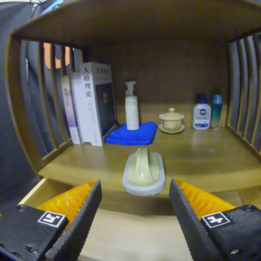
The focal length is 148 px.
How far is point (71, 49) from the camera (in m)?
0.396
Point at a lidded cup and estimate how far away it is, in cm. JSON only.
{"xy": [171, 121], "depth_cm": 44.5}
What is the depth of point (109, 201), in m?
0.331
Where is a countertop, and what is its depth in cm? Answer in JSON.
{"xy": [207, 158], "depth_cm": 30.8}
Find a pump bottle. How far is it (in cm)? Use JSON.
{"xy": [131, 108], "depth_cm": 48.9}
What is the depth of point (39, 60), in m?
0.270
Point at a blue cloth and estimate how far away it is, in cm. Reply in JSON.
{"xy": [131, 135], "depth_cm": 43.2}
